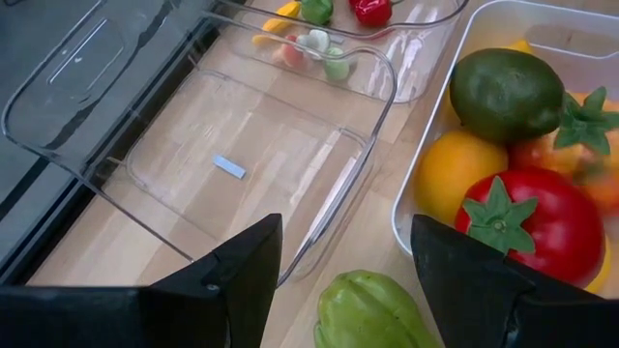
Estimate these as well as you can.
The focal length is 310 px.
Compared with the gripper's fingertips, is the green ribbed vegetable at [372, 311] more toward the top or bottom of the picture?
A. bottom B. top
A. bottom
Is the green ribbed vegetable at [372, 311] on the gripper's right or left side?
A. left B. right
B. right
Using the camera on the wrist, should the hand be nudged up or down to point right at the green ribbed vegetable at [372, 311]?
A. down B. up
A. down
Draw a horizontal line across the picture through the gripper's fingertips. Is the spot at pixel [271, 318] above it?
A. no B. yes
A. no
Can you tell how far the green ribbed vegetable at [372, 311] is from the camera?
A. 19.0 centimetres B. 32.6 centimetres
A. 19.0 centimetres
